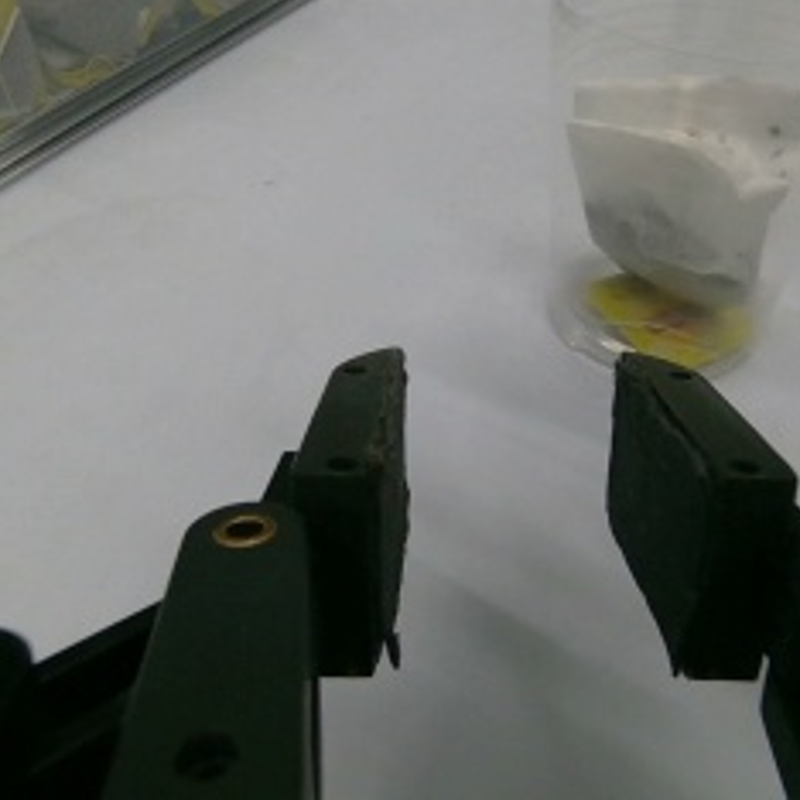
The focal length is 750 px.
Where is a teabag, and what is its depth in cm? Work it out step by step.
Location: (678, 193)
Endpoints: (575, 171), (782, 201)
Size in pixels = sqrt((782 - 575)**2 + (201 - 171)**2) = 209 px
Physical size ~ 3.8 cm
Depth = focal length * physical size / size in pixels = 750 * 3.8 / 209 = 13.6 cm
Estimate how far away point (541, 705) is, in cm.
11.9
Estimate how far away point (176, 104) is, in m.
0.247
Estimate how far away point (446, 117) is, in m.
0.238
